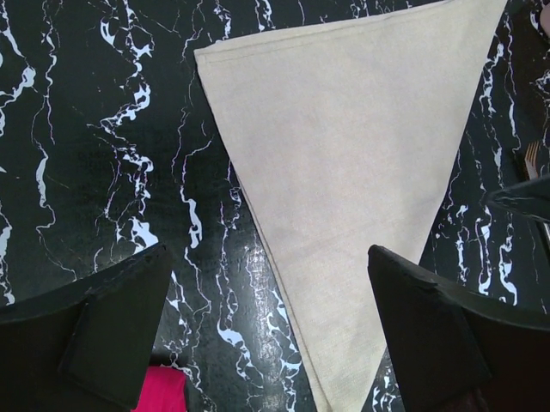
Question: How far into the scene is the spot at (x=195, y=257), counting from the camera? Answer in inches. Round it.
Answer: About 14 in from the camera.

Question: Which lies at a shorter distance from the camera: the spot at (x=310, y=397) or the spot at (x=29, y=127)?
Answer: The spot at (x=29, y=127) is closer to the camera.

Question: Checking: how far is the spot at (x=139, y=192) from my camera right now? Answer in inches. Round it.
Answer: Close to 14 in.

